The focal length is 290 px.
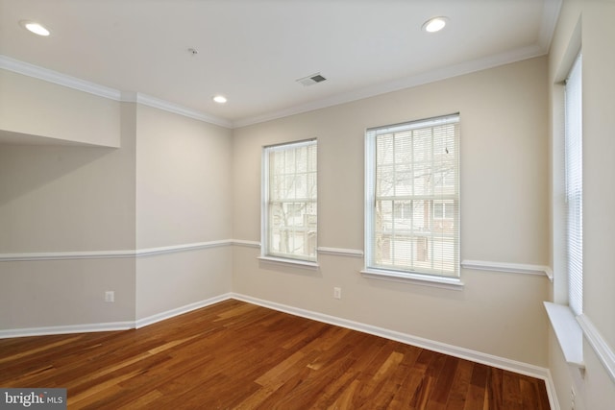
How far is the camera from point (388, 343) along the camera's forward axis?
9.53 feet

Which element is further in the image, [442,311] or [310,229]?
[310,229]

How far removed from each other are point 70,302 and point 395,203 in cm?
377

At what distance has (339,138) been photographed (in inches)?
133

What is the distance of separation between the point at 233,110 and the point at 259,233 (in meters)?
1.76

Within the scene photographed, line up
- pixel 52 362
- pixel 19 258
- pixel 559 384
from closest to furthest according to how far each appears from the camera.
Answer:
pixel 559 384 < pixel 52 362 < pixel 19 258

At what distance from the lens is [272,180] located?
4148mm

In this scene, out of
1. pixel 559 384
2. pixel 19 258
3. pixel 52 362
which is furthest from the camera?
pixel 19 258

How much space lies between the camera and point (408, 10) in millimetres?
1906

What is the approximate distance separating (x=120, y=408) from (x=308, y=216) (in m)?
2.56

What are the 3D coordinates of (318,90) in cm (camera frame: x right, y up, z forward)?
(13, 130, 325)

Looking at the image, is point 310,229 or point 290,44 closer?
point 290,44

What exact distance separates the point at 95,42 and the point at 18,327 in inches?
121

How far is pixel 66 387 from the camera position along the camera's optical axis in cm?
219

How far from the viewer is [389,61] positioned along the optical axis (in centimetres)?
259

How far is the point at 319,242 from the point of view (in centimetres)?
354

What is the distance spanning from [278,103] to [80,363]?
3346 mm

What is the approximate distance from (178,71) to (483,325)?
12.1 ft

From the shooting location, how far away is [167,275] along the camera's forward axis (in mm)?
3648

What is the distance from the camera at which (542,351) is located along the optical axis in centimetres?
229

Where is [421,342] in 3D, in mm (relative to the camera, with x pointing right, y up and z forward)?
(1126, -1358, 2824)

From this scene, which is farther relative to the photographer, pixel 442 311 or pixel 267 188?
pixel 267 188

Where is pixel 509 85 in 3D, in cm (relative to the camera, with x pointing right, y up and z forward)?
(172, 101, 243)
